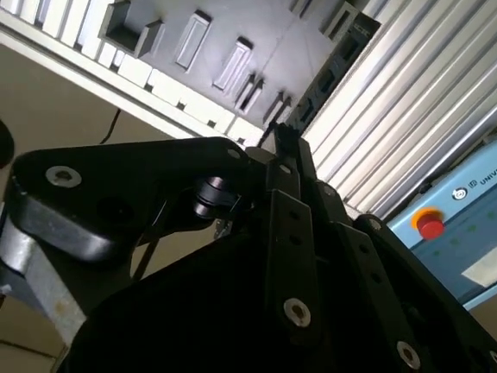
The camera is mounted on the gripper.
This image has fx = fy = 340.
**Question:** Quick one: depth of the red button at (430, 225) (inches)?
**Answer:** 15.4 in

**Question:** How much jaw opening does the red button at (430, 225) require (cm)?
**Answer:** 2.7 cm

